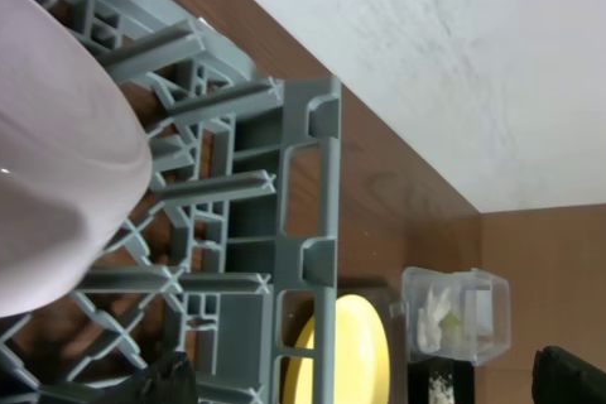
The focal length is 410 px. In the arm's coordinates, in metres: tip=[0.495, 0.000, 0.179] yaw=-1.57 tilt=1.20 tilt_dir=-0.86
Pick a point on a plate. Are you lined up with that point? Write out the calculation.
Plate: at (361, 345)
Going straight down, the gripper lands at: (3, 337)
Error right in the image ≈ 0.348 m
Error up in the image ≈ -0.030 m
Image right, in the arm's axes = (cos(yaw), sin(yaw)) = (cos(-1.57), sin(-1.57)) = (0.001, -1.000)
Image up, in the arm's axes = (-sin(yaw), cos(yaw)) = (1.000, 0.001)
Move = error right × image right + error up × image up = 0.348 × (0.001, -1.000) + (-0.030) × (1.000, 0.001) = (-0.030, -0.348) m
Goal = tip + move = (0.495, 0.000) + (-0.030, -0.348) = (0.465, -0.348) m
Distance to move = √((-0.030)² + (-0.348)²) = 0.349 m
Lined up (within 0.02 m)? 0.349 ≥ 0.02, so no
